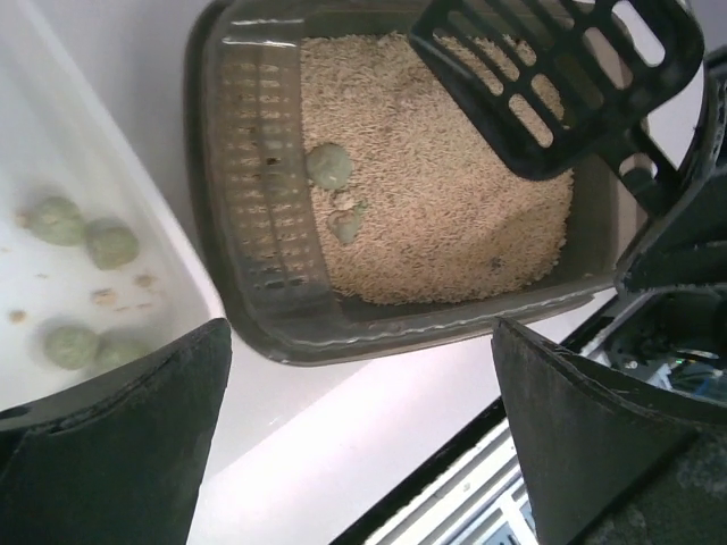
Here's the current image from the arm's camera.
Question: Seen through the back of a slide of this image, which side holds the white tray @ x=64, y=147, right or left?
Answer: Right

Question: Shifting the gripper to the camera's left: is that moving closer to the black slotted scoop @ x=602, y=125?
Answer: No

Question: In an upside-down mirrored copy of this picture, flipped only top to bottom, which half holds the part of the white tray @ x=64, y=147: left or right?
Answer: Left

